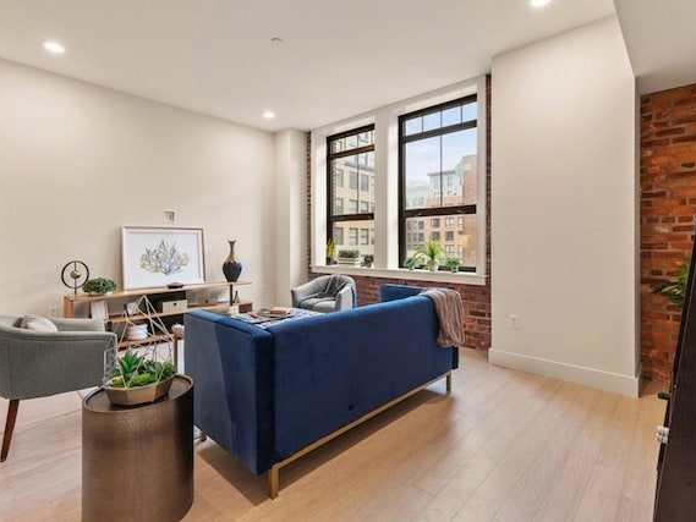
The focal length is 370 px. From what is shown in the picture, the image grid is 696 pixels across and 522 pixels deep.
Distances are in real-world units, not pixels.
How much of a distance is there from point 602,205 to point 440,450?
2.28 m

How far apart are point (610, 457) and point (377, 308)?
1.54 meters

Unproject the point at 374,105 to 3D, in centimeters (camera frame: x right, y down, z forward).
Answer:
(35, -203, 489)

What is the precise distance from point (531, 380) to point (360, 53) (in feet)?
11.0

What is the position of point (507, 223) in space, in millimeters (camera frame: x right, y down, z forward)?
(1497, -357, 3524)

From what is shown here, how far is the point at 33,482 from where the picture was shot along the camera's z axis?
1.91 m

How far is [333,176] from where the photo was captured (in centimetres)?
604

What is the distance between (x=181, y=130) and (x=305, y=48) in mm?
2338

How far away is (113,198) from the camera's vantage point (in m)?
4.36

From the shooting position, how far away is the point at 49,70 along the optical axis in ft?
12.7

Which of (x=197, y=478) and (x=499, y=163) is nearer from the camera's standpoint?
(x=197, y=478)

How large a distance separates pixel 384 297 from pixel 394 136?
8.41ft

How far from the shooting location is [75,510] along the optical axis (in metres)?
1.70

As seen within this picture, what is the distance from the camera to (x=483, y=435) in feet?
7.70

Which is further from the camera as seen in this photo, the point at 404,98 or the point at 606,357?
the point at 404,98

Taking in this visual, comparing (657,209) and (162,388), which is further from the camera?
(657,209)

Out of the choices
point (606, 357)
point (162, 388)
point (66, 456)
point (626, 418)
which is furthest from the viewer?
point (606, 357)

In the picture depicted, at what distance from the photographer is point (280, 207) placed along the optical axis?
6.00 m

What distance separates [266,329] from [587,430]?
215 cm

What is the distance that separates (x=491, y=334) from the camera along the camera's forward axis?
3894 millimetres

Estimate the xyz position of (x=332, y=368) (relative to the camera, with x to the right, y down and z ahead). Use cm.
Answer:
(-9, 59, 204)

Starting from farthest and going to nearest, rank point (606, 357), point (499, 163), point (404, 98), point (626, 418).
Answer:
point (404, 98) > point (499, 163) > point (606, 357) > point (626, 418)

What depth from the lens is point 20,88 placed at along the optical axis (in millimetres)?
3735
